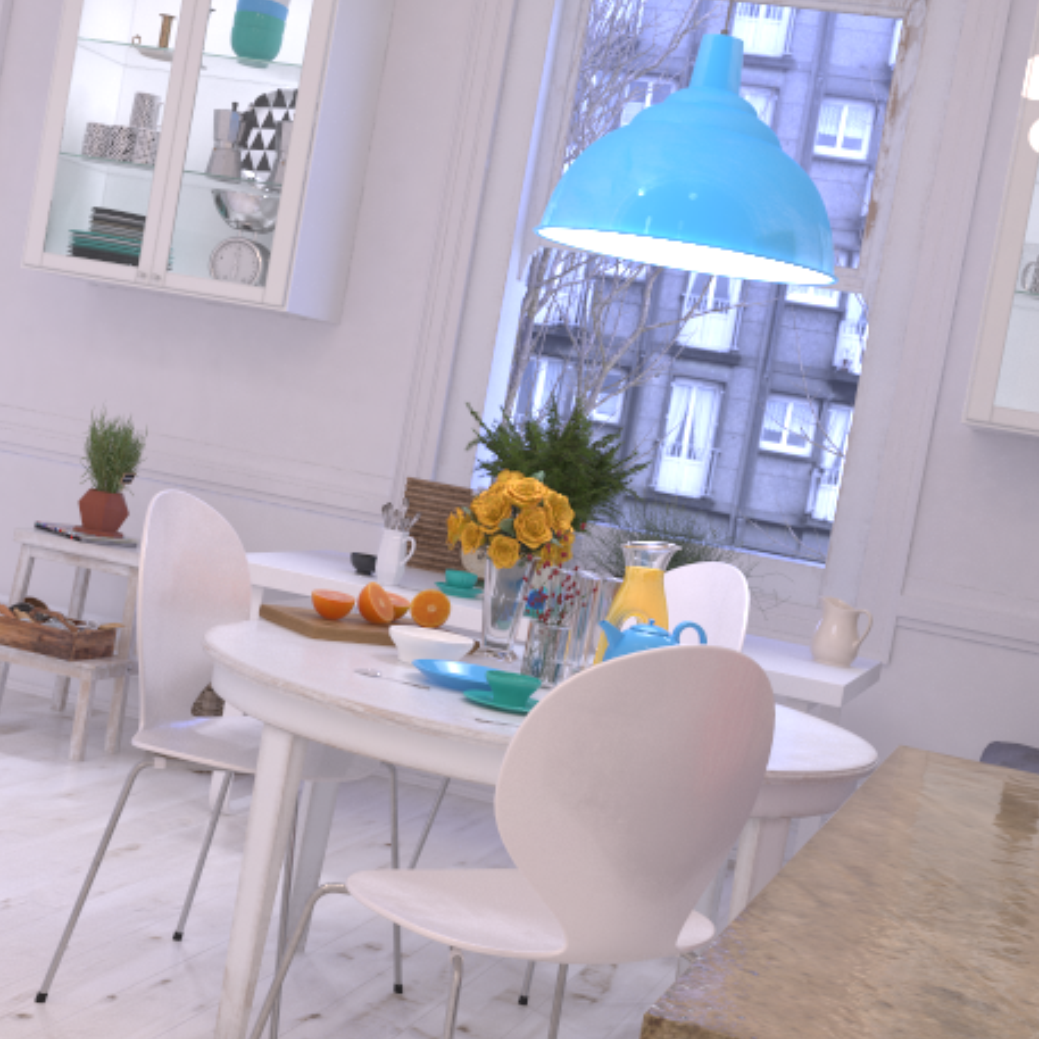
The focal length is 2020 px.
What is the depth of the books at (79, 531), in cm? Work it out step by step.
Endpoints: (34, 523), (135, 544)
True size ≈ 28.2 cm
Size in the image = √((135 − 34)² + (544 − 523)²) = 103 px
Distance = focal length × true size ÷ size in the image = 2020 × 28.2 ÷ 103 = 553.0 cm
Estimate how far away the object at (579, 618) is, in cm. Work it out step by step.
Endpoints: (585, 569), (559, 683)
True size ≈ 20.9 cm
Size in the image = √((585 − 559)² + (683 − 569)²) = 117 px
Distance = focal length × true size ÷ size in the image = 2020 × 20.9 ÷ 117 = 360.8 cm
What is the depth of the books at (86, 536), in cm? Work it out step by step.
Endpoints: (34, 524), (136, 546)
True size ≈ 28.5 cm
Size in the image = √((136 − 34)² + (546 − 524)²) = 104 px
Distance = focal length × true size ÷ size in the image = 2020 × 28.5 ÷ 104 = 553.6 cm
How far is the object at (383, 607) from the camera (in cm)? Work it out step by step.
Endpoints: (311, 597), (450, 609)
True size ≈ 25.8 cm
Size in the image = √((450 − 311)² + (609 − 597)²) = 140 px
Distance = focal length × true size ÷ size in the image = 2020 × 25.8 ÷ 140 = 372.3 cm
